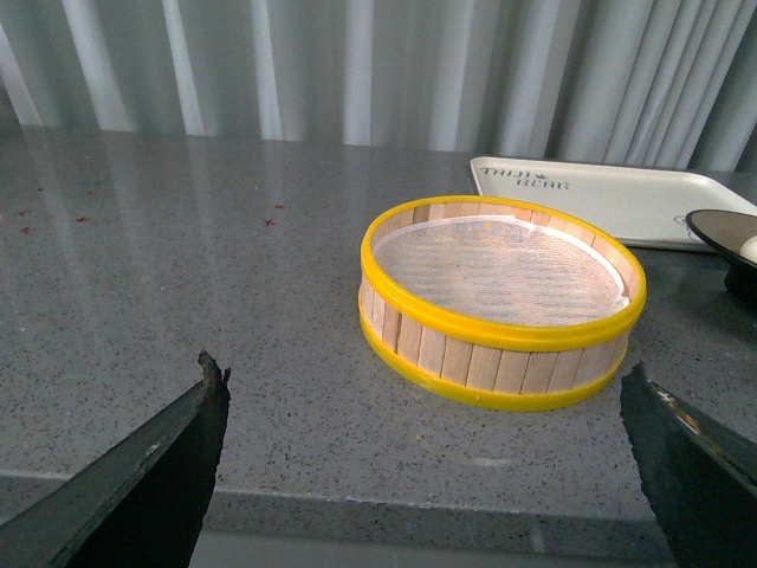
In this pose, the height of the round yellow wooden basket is 6.4 cm.
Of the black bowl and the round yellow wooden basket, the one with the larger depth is the black bowl.
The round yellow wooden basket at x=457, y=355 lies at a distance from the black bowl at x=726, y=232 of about 37.5 cm.
